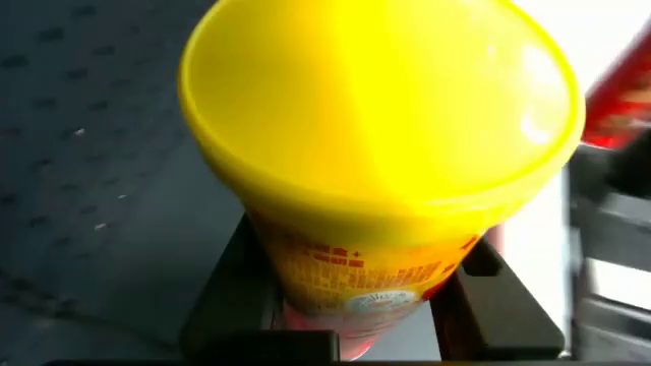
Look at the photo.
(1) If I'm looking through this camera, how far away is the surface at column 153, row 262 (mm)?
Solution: Depth: 255 millimeters.
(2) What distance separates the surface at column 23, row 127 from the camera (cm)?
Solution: The depth is 18.6 centimeters.
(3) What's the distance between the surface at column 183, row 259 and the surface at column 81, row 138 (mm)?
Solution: Best guess: 109 millimeters.
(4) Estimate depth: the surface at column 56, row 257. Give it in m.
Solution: 0.224 meters from the camera.
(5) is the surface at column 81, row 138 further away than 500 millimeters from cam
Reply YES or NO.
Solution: NO
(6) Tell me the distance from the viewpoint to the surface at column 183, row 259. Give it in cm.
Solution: Approximately 25.7 centimeters.
